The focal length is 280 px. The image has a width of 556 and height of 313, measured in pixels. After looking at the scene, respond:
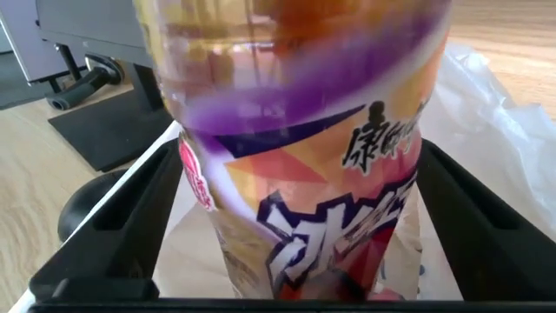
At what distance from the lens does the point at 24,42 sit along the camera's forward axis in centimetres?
73.5

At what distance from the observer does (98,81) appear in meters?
0.486

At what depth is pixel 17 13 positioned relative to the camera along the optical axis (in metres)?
0.705

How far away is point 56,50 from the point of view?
0.780 meters

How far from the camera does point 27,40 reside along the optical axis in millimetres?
736

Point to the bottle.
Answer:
[304,148]

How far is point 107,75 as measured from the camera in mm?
499

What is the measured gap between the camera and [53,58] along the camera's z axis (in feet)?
2.583

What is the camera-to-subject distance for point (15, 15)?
27.69 inches
